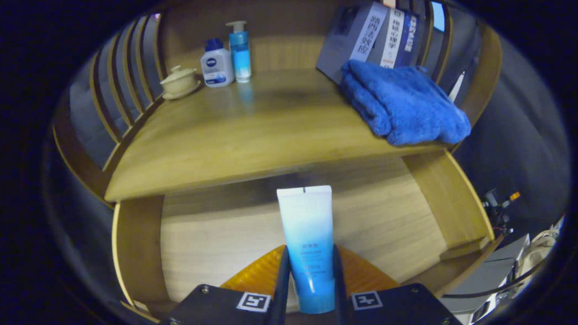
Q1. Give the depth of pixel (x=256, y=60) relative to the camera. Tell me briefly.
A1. 37.6 cm or so.

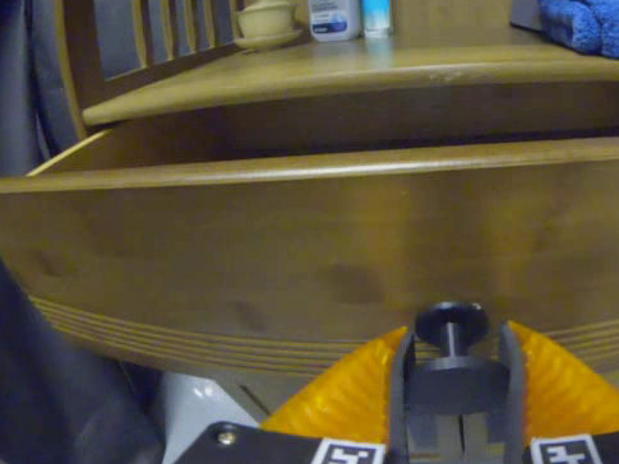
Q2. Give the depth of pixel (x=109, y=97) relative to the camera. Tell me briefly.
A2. 31.3 cm or so.

